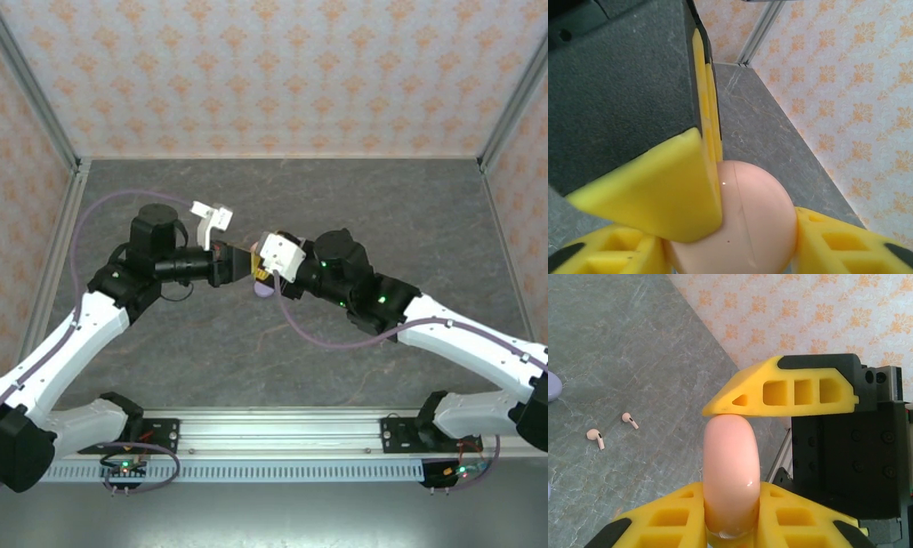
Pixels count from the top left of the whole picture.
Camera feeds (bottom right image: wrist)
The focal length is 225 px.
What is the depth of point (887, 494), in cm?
10.3
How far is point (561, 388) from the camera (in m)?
0.320
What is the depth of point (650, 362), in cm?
47.9
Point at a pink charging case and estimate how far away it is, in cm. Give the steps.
Location: (730, 468)
Edge pixels: (703, 476), (759, 476)
Size in pixels = 759 - 703 = 56 px
True size ~ 1.9 cm
Distance = focal length * true size / size in pixels = 225 * 1.9 / 56 = 7.6 cm
